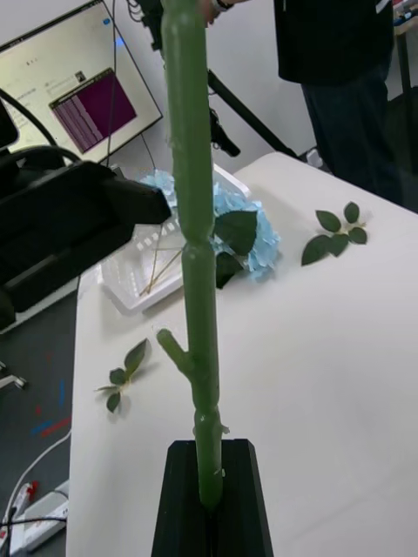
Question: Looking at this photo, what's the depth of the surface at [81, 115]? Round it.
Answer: Approx. 1.79 m

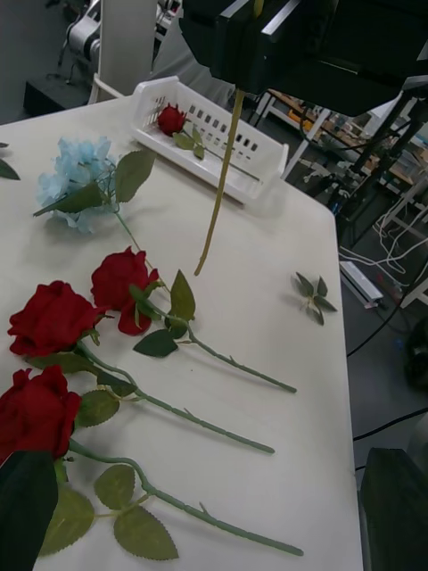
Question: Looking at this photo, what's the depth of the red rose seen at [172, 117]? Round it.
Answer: Approx. 0.87 m

